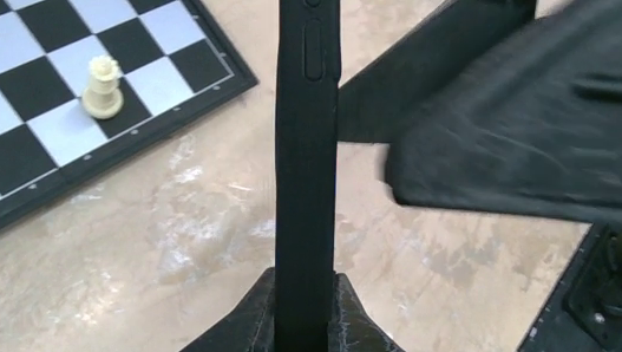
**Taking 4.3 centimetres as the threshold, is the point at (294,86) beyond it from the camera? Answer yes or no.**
yes

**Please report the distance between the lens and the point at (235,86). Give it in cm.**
39.7 centimetres

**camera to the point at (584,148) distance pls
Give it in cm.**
8.9 centimetres

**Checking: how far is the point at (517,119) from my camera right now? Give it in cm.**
8.7 centimetres

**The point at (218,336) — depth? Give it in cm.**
9.4 centimetres

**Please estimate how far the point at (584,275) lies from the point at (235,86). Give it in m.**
0.385 metres

